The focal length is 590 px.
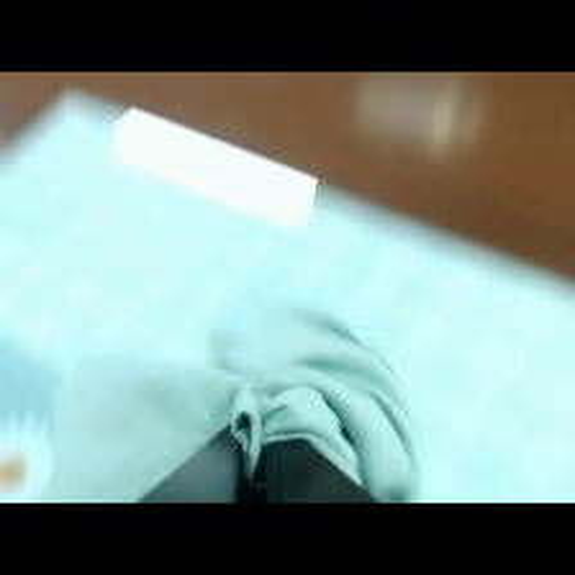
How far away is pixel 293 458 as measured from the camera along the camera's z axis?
158 millimetres

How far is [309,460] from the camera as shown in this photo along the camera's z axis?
0.511 ft
